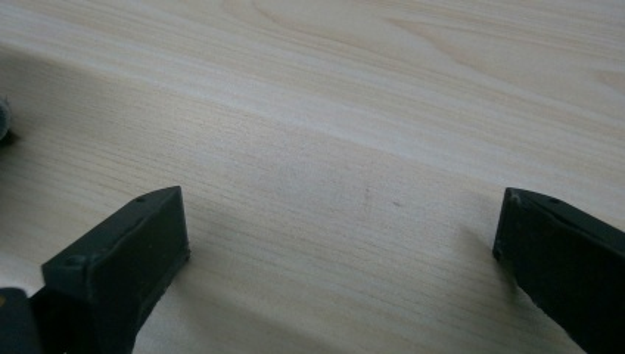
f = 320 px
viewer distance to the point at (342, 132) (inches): 4.7
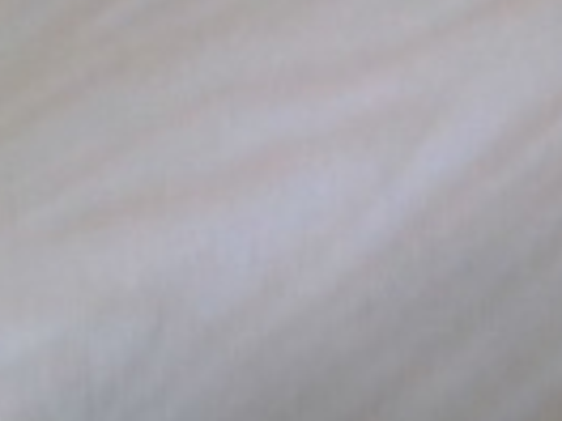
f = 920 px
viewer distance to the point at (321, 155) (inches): 6.3
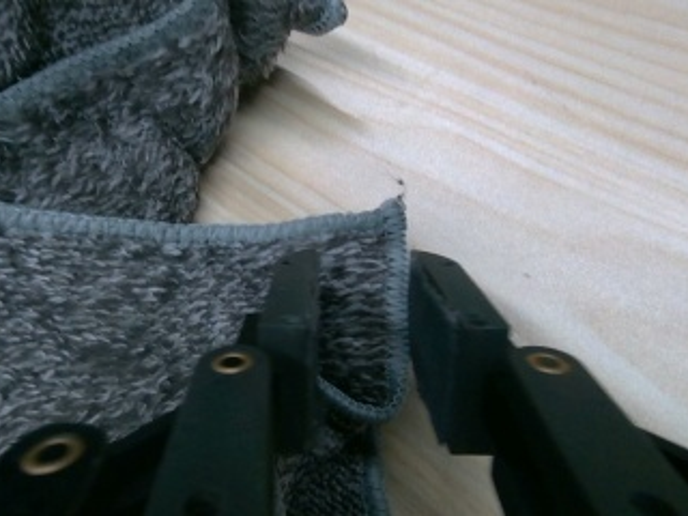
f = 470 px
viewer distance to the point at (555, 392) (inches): 2.5
